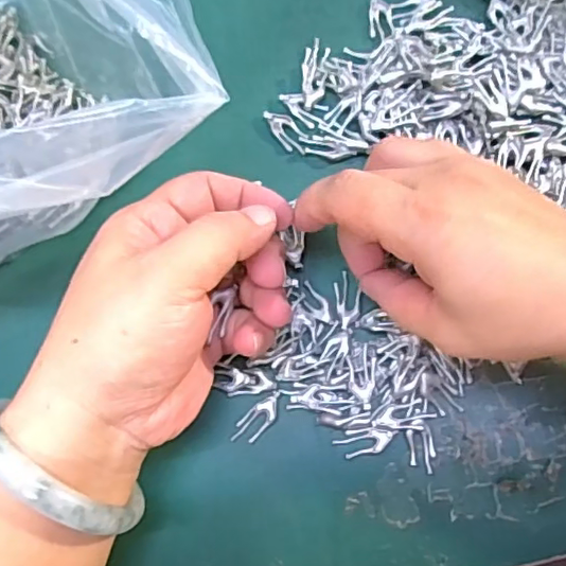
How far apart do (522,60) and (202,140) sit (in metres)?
0.162

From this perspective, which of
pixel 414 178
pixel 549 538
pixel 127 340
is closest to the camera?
pixel 127 340

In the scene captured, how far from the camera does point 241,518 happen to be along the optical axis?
0.866 feet

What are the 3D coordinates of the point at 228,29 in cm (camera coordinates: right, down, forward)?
(-2.8, -13.1, 32.2)

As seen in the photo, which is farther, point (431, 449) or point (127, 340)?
point (431, 449)

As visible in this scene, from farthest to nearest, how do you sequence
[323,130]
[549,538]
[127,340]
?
1. [323,130]
2. [549,538]
3. [127,340]

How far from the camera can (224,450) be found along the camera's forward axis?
0.886ft

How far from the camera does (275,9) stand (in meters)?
0.325

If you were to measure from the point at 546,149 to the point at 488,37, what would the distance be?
0.067 metres

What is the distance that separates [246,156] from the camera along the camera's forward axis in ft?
1.004

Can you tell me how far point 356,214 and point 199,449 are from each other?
128 mm

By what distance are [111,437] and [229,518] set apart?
8.2 cm

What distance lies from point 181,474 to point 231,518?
29 millimetres

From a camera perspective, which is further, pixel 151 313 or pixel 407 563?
pixel 407 563

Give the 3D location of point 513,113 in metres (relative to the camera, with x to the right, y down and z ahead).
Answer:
(0.114, -0.084, 0.297)

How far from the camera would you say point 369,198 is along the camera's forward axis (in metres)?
0.216

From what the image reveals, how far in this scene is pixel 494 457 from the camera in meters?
0.263

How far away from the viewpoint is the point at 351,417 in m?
0.267

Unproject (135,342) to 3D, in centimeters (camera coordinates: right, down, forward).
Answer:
(-4.7, 1.9, 19.8)

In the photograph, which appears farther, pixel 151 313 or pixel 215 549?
pixel 215 549

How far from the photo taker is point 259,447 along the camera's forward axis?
27.0 centimetres

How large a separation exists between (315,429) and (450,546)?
0.253ft

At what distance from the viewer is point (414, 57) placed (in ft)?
0.982
